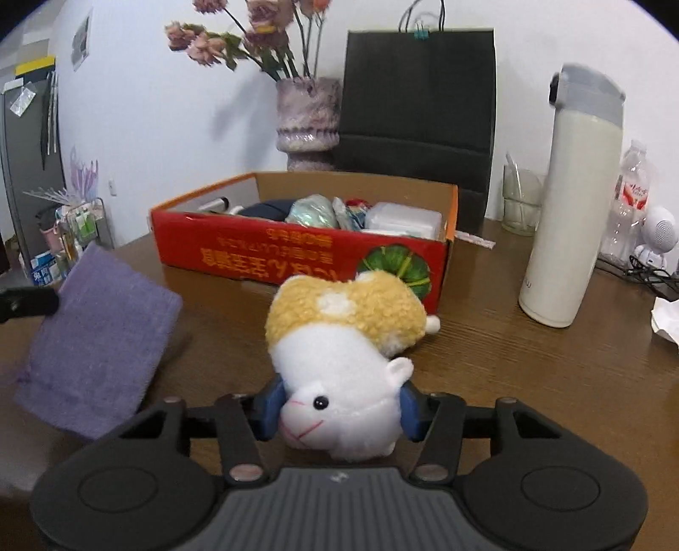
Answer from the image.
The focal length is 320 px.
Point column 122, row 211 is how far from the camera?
Looks like 124 centimetres.
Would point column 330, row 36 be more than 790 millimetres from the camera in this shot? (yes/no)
no
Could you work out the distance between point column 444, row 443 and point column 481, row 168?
It's about 44 centimetres.
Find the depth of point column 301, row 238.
Maybe 25 centimetres.
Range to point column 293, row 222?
32 centimetres or so.
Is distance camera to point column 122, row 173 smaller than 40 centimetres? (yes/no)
no
